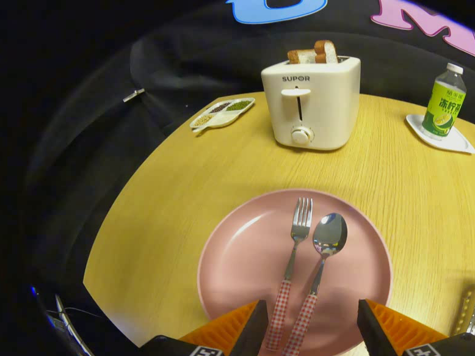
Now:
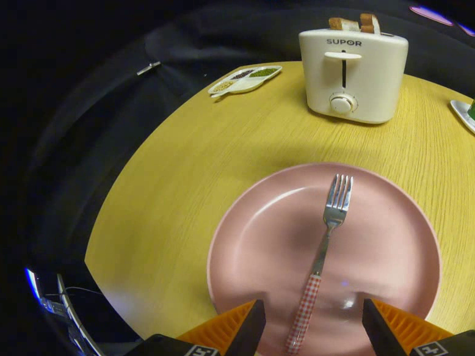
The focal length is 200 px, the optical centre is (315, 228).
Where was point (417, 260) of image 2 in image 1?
[371, 261]
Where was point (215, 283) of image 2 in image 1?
[205, 295]
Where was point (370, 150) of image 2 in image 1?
[328, 174]
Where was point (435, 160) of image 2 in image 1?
[386, 174]
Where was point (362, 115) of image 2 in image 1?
[320, 143]
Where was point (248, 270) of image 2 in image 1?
[232, 282]
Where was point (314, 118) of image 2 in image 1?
[281, 149]
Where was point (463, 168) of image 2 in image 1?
[415, 178]
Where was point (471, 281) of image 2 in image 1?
[431, 276]
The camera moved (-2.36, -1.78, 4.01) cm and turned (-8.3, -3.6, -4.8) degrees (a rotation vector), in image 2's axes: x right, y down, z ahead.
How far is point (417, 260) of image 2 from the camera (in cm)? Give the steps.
Match in image 1: (371, 261)
Lens distortion: too large to triangulate
Estimated depth ≈ 16.4 cm
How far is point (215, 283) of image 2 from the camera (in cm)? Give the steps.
Match in image 1: (205, 295)
Lens distortion: too large to triangulate
Estimated depth ≈ 16.1 cm
